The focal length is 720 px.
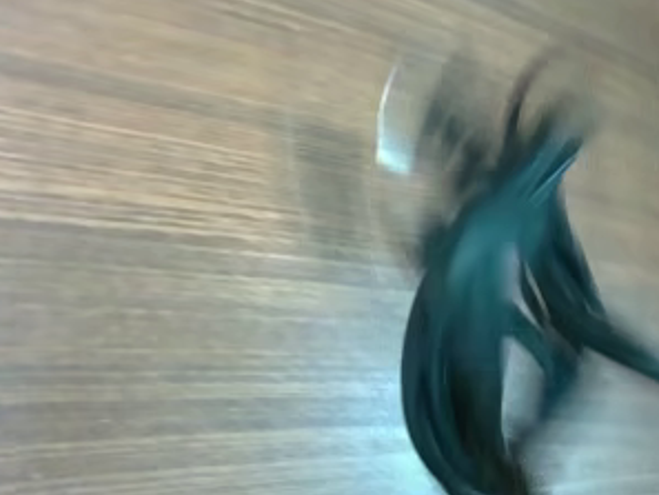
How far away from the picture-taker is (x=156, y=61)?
12.15 inches

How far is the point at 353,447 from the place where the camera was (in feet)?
1.043

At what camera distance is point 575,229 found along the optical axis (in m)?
0.411

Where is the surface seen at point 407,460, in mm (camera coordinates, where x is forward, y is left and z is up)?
(330, -36, -99)

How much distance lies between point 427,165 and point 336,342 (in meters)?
0.105

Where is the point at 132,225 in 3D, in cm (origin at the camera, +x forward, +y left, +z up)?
(29.2, 7.4, 0.8)

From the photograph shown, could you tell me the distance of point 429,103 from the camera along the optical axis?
14.73 inches

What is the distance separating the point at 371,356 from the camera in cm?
33.1

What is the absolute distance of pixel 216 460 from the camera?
289 millimetres

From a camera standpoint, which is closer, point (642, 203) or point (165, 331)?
point (165, 331)

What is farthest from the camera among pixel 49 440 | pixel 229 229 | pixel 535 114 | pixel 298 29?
pixel 535 114

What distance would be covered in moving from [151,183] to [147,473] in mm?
112

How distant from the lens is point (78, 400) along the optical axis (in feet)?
0.888

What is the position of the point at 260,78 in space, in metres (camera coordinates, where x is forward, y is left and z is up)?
(0.330, 0.029, 0.074)

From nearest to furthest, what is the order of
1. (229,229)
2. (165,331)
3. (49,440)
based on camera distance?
(49,440) → (165,331) → (229,229)

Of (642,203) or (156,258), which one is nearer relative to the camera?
(156,258)

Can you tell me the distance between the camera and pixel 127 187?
0.963 feet

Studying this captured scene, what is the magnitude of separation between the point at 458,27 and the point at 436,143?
0.071 meters

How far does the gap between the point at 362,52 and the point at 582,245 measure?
0.561 ft

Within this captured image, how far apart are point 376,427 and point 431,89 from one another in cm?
17.5

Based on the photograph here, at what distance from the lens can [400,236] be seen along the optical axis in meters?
0.351

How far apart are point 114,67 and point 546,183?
0.767ft

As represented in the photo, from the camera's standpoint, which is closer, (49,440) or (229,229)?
(49,440)
